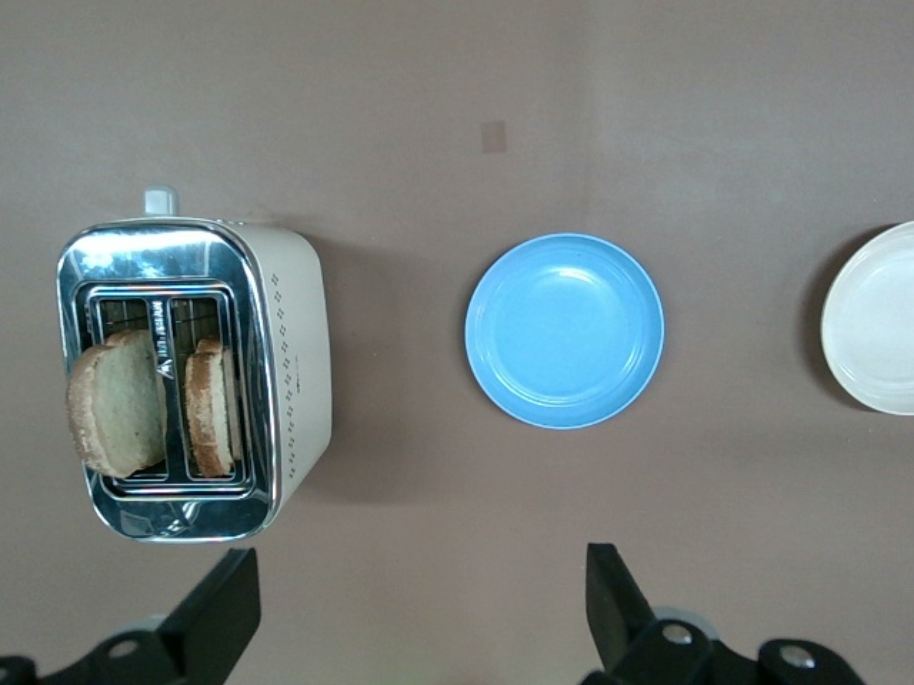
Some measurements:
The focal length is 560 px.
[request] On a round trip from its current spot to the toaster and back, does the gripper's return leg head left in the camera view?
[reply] No
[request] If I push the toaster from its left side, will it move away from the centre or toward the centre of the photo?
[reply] Toward the centre
